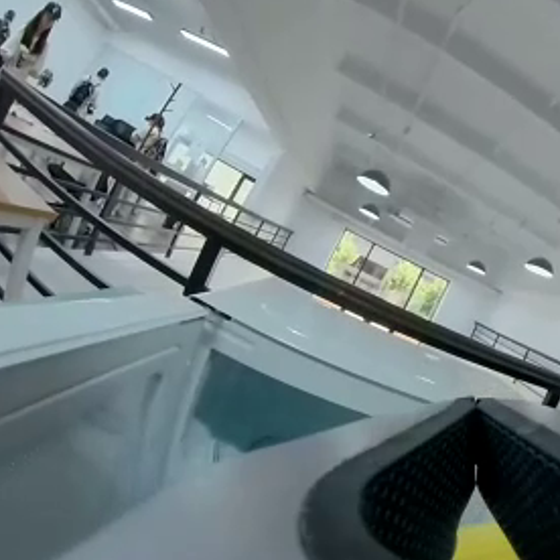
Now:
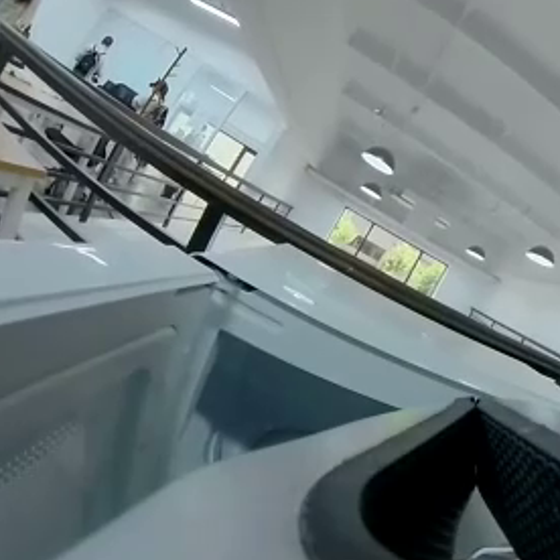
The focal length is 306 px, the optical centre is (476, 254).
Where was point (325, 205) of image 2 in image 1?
[325, 228]
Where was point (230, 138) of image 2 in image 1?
[228, 167]
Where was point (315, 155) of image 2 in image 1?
[312, 179]
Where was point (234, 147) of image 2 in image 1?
[233, 175]
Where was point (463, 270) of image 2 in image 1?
[465, 285]
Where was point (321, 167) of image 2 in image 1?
[319, 191]
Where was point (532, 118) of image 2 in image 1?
[521, 132]
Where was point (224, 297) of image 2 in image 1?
[219, 328]
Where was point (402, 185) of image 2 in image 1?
[399, 205]
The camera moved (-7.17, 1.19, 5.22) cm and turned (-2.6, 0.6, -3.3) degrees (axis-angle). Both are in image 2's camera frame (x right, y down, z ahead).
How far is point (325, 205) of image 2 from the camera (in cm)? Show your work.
Same point in image 1: (325, 228)
Lens distortion: too large to triangulate
Estimated depth ≈ 602.9 cm
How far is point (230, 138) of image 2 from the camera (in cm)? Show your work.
Same point in image 1: (228, 167)
Lens distortion: too large to triangulate
Estimated depth ≈ 435.0 cm
